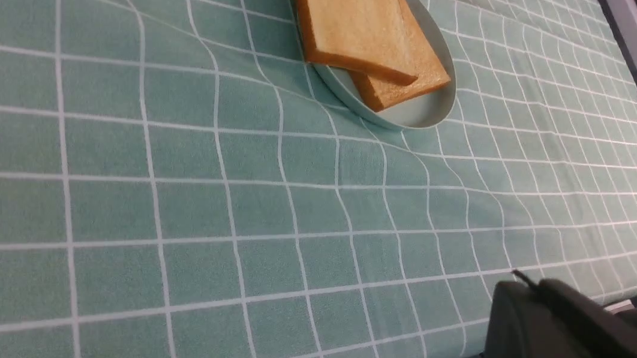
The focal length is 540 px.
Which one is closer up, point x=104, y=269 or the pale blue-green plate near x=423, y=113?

point x=104, y=269

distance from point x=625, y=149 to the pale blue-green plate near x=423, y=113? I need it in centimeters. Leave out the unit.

43

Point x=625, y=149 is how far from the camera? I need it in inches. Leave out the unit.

31

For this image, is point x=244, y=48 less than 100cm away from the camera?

Yes.

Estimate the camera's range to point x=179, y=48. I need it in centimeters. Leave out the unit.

36

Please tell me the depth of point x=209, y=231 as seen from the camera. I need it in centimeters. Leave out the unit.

33

